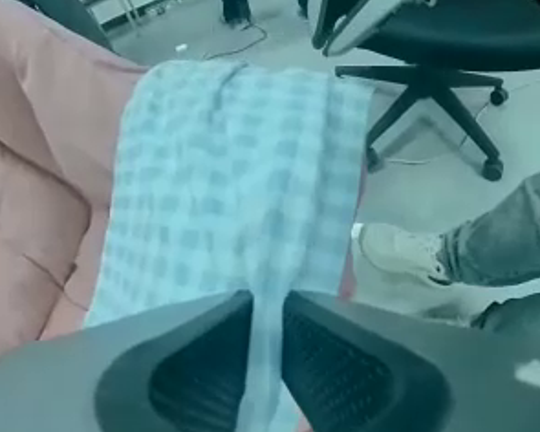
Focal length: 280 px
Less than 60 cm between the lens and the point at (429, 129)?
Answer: Nope.
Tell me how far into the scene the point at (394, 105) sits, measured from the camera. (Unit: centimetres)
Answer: It's about 78.8 cm away.
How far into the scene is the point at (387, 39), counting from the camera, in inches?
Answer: 18.7 in, roughly.
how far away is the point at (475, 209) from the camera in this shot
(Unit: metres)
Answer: 0.691 m from the camera.
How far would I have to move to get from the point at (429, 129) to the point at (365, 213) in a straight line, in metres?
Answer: 0.385 m or so.
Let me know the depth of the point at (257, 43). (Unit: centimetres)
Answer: About 135.6 cm from the camera.
